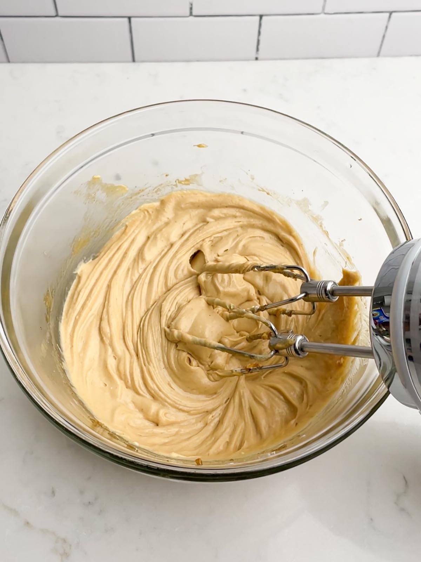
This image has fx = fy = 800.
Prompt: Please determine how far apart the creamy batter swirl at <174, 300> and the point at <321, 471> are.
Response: 151 millimetres

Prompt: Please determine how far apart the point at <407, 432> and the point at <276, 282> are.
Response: 131 millimetres

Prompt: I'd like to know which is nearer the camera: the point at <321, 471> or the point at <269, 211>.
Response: the point at <321, 471>

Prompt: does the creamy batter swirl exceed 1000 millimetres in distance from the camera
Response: no

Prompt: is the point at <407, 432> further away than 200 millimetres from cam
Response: yes

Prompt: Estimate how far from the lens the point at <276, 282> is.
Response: 555 millimetres

